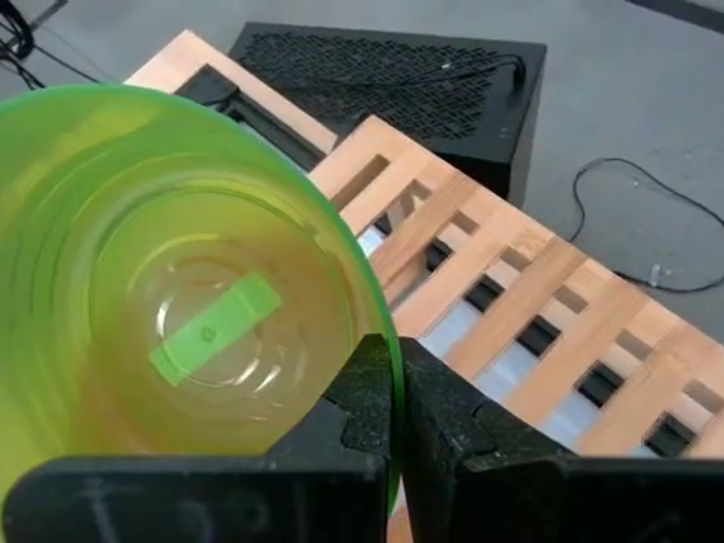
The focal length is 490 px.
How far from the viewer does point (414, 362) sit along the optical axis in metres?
0.089

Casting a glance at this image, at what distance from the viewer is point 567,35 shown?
1.550 m

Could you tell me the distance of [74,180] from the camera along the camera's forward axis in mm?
132

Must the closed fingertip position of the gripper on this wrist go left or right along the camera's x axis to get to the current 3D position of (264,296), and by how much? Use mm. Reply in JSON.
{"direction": "left", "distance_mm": 37}

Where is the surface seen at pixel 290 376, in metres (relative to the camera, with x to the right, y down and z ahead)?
(-0.022, 0.032, 0.147)

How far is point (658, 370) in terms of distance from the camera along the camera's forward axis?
0.572 ft

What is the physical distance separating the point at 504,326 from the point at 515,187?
70.5cm

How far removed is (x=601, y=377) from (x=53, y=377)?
0.297 metres

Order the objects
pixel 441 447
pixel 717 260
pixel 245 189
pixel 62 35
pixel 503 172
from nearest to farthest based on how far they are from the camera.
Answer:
pixel 441 447, pixel 245 189, pixel 503 172, pixel 717 260, pixel 62 35

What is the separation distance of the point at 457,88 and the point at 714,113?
927 millimetres

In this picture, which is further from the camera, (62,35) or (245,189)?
(62,35)

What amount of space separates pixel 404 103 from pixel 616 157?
2.556 ft

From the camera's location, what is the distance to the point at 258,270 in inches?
5.83

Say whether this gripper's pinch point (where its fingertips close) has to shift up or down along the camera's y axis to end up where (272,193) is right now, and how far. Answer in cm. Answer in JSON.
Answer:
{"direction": "up", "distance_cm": 4.1}

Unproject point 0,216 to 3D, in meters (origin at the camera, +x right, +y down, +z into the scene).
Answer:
(-0.099, -0.015, 0.130)

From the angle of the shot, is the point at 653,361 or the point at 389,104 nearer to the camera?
the point at 653,361

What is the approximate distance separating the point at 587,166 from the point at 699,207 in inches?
10.90

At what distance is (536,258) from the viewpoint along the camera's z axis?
200 millimetres

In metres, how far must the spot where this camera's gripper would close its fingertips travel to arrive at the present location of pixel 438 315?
0.094

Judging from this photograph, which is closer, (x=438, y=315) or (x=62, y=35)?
(x=438, y=315)

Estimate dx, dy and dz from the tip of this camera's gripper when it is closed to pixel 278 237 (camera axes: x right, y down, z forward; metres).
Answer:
(-0.031, -0.029, 0.032)

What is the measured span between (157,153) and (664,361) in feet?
0.590

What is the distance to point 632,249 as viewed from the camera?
3.938 ft

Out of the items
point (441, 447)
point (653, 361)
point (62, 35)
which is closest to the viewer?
point (441, 447)

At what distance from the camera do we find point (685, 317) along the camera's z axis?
110.9 cm

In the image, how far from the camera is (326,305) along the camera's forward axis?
0.140 m

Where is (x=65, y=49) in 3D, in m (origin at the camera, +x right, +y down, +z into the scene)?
(-1.278, -0.958, 2.051)
